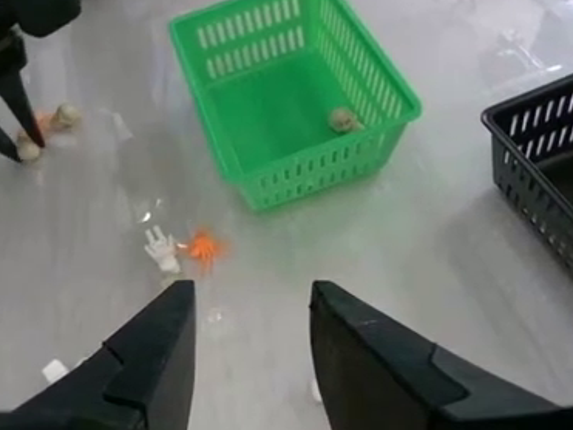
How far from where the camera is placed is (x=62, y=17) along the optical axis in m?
0.298

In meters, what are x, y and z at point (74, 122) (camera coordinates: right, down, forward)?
(-0.169, -0.074, 0.384)

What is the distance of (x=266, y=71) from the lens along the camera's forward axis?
1.262 feet

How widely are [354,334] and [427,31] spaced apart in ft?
1.188

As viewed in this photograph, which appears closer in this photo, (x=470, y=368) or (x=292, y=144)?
(x=470, y=368)

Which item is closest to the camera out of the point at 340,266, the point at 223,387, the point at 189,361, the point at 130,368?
the point at 130,368

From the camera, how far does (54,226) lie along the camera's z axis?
33.0 centimetres

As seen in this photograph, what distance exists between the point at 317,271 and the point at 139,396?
0.240m

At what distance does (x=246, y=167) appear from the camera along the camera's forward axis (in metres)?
0.337

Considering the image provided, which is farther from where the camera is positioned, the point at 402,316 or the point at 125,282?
the point at 125,282

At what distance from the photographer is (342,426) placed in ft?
0.295

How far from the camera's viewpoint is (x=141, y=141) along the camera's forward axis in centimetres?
36.5

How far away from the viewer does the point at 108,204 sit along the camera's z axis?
0.336 metres

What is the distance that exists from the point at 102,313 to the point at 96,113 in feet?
0.576

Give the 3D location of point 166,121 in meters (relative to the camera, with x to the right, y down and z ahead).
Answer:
(-0.092, -0.071, 0.374)

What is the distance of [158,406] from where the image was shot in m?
0.061

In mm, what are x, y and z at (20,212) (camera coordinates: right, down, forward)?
(-191, -2, 339)

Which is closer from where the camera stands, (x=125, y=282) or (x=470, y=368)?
(x=470, y=368)

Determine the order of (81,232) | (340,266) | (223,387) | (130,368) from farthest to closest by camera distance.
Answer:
(81,232) → (340,266) → (223,387) → (130,368)

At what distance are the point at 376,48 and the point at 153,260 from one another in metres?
0.185

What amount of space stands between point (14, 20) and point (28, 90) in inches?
5.06

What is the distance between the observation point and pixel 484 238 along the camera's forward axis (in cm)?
29.8

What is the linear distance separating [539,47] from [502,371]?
0.235 m
